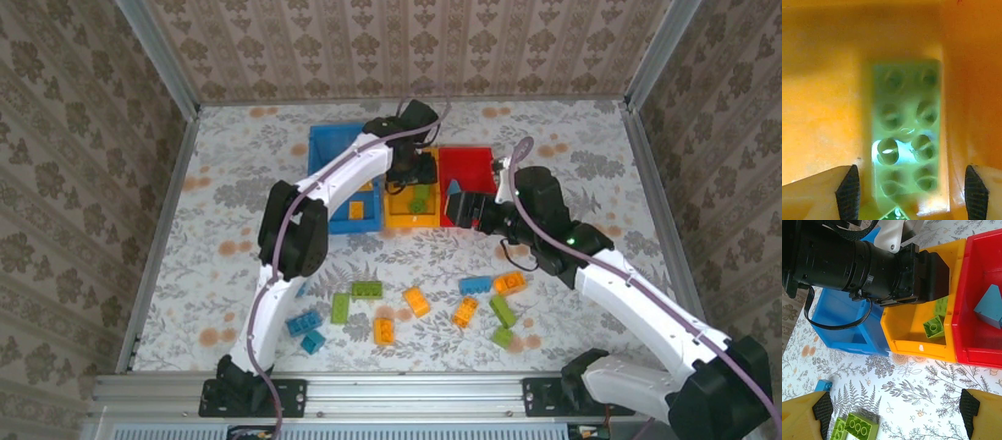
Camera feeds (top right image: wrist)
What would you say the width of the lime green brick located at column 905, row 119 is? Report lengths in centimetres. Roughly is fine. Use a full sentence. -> The real-world width of the lime green brick located at column 905, row 119 is close to 3 cm.
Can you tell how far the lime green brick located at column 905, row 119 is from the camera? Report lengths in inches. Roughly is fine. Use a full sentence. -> Relative to the camera, the lime green brick located at column 905, row 119 sits at a depth of 5 in.
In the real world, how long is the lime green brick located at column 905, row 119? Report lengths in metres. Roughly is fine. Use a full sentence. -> The longest measurement of the lime green brick located at column 905, row 119 is around 0.07 m.
